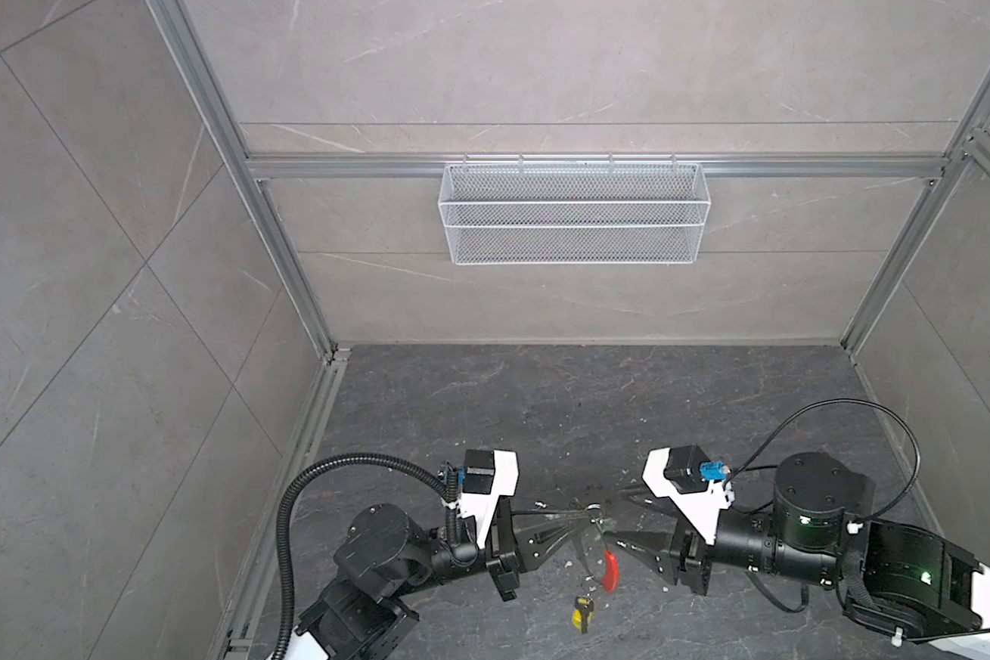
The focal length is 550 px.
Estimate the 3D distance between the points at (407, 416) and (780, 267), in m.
0.806
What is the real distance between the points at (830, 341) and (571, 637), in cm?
88.0
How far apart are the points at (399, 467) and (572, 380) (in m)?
0.730
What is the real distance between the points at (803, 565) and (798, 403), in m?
0.744
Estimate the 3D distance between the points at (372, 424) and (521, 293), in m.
0.406
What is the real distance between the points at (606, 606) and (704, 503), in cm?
44.0
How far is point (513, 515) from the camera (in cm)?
54.4
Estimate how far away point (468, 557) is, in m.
0.529
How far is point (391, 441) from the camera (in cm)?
107.0
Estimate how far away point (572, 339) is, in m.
1.253
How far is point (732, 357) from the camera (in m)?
1.207
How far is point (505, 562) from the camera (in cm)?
50.4
